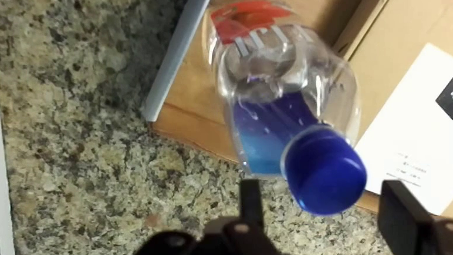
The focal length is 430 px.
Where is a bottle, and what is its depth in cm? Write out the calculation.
Pixel: (286, 82)
Edge pixels: (227, 125), (356, 86)
Size in the image = sqrt((356 - 227)^2 + (125 - 86)^2) = 135 px
True size ≈ 6.8 cm
Depth = focal length * true size / size in the image = 430 * 6.8 / 135 = 21.7 cm
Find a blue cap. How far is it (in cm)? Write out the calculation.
Pixel: (322, 168)
Edge pixels: (299, 136), (347, 208)
Size in the image = sqrt((347 - 299)^2 + (208 - 136)^2) = 87 px
True size ≈ 3.4 cm
Depth = focal length * true size / size in the image = 430 * 3.4 / 87 = 16.8 cm
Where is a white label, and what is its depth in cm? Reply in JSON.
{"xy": [450, 114], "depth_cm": 34.3}
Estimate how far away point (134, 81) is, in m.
0.31
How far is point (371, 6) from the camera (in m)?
0.29
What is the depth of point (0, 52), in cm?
28.9
